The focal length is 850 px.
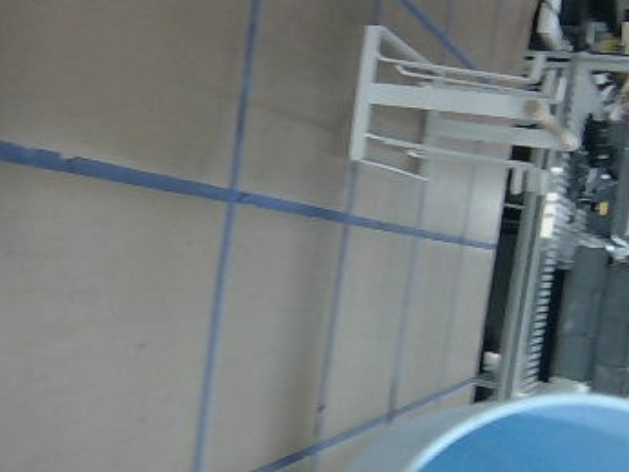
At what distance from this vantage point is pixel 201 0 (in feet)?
1.843

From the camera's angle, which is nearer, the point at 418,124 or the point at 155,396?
the point at 155,396

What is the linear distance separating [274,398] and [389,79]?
36.1 centimetres

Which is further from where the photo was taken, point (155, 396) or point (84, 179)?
point (155, 396)

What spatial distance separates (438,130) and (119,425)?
619 millimetres

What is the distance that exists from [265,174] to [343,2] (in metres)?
0.189

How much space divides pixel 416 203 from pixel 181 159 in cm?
53.4

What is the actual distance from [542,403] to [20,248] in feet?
1.099

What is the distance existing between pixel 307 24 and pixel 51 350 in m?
0.363

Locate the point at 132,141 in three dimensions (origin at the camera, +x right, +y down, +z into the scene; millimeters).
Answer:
(-111, -58, 514)

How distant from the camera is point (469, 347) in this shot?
143.2 cm

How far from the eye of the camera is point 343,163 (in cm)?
81.8

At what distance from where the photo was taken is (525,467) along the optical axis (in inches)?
7.97

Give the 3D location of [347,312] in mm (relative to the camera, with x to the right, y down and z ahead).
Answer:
(34, 81, 889)

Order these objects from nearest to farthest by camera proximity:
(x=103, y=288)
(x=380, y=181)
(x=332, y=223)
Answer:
(x=103, y=288) → (x=332, y=223) → (x=380, y=181)

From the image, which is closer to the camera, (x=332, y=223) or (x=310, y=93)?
(x=310, y=93)

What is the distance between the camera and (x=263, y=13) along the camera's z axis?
25.06 inches

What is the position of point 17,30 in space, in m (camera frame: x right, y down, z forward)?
(-0.146, -0.101, 0.417)

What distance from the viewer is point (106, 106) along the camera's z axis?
0.488 meters

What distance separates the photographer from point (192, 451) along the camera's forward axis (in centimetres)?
63.2

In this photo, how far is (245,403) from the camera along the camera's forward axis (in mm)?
702

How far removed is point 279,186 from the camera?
70.4 cm

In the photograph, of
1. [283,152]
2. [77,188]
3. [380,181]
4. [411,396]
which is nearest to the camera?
[77,188]
